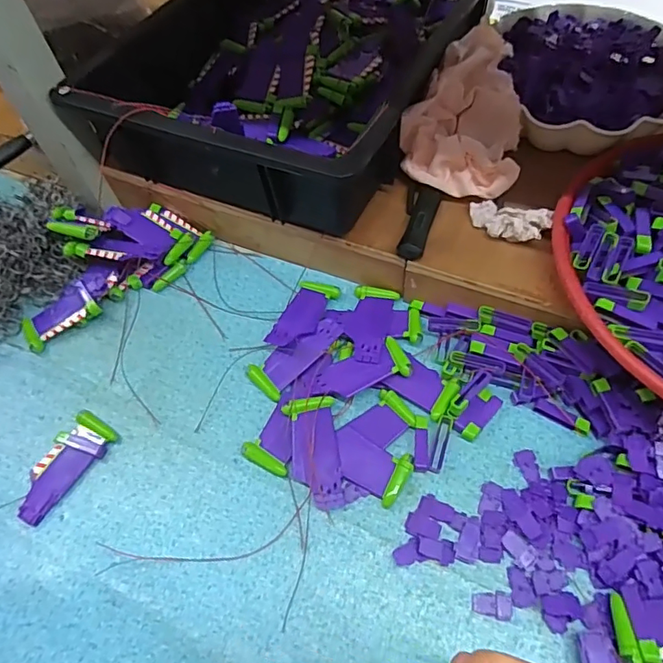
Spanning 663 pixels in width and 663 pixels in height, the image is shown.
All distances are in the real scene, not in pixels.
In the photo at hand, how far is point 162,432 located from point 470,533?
0.871 ft

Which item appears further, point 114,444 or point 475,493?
point 114,444

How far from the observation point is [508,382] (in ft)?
1.436

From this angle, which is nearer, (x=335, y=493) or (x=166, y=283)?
(x=335, y=493)

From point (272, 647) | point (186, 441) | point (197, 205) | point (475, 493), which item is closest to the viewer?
point (272, 647)

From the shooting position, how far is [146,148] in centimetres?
47.9

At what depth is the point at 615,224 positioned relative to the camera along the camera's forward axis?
411mm

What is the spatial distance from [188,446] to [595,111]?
18.80 inches

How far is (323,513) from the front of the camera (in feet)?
1.313

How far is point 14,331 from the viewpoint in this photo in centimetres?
52.3

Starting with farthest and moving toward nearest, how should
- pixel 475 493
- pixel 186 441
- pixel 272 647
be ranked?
pixel 186 441 > pixel 475 493 > pixel 272 647

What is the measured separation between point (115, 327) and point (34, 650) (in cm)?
26.7

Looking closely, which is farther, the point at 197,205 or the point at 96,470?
the point at 197,205

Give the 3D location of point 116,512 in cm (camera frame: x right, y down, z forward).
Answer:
(-17.2, 14.4, 41.9)

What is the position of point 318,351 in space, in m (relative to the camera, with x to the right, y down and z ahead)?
(-0.011, 0.018, 0.463)

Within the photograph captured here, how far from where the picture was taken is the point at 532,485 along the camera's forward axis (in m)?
0.398

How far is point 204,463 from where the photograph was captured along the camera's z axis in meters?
0.434

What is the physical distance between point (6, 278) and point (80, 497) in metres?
0.231

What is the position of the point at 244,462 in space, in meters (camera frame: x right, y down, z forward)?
(-0.072, 0.109, 0.431)

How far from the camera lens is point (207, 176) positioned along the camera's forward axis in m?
0.479

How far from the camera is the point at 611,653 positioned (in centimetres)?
32.7

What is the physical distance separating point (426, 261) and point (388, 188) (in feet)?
0.310

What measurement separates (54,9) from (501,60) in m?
0.480
